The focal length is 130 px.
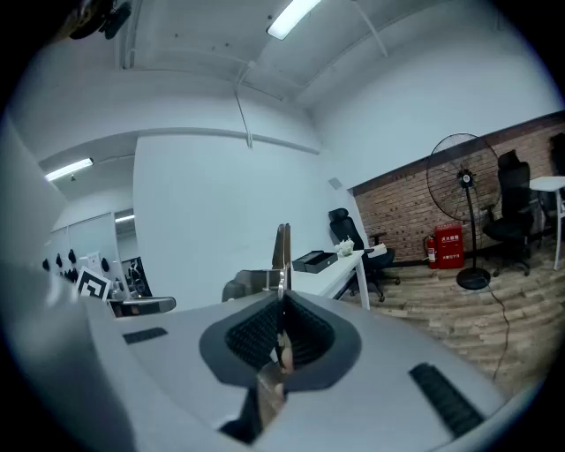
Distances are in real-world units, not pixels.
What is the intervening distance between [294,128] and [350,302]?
8.418 ft

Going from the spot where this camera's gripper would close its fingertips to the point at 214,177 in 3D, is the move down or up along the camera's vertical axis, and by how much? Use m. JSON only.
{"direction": "up", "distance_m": 0.450}

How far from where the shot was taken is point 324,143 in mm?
2125

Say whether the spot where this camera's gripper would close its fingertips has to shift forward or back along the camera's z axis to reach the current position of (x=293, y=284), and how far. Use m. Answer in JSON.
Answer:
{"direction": "forward", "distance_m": 0.654}

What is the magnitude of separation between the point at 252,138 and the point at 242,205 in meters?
0.826

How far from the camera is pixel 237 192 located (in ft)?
3.612

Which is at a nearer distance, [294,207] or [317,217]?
[294,207]

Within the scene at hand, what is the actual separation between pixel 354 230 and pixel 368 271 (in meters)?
0.616

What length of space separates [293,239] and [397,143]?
189.0 cm

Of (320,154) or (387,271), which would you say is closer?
(387,271)

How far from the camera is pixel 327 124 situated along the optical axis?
6.483 ft

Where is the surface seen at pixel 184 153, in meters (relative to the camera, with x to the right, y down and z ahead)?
(-0.834, -0.602, 0.871)

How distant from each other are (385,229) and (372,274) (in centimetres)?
81.7

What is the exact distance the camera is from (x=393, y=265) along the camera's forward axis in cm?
178.3

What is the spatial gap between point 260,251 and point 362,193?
1.896 meters

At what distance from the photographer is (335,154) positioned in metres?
2.018

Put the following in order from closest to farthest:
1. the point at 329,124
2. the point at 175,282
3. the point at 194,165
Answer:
the point at 175,282 < the point at 194,165 < the point at 329,124

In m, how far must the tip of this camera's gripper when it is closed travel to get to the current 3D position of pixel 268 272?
0.016

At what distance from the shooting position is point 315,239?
156.8 centimetres

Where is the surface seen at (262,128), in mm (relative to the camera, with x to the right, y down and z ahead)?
(-262, -1163, 1378)

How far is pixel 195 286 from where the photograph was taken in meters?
0.766

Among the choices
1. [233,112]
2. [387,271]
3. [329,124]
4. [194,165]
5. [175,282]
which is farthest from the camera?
[329,124]

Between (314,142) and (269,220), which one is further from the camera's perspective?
(314,142)

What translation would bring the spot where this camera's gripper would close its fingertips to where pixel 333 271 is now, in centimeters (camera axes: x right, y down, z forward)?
(31.0, 23.3, 67.1)

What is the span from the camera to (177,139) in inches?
33.32

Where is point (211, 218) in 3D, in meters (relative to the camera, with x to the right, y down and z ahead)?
(-0.552, -0.053, 0.932)

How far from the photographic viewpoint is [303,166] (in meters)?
1.751
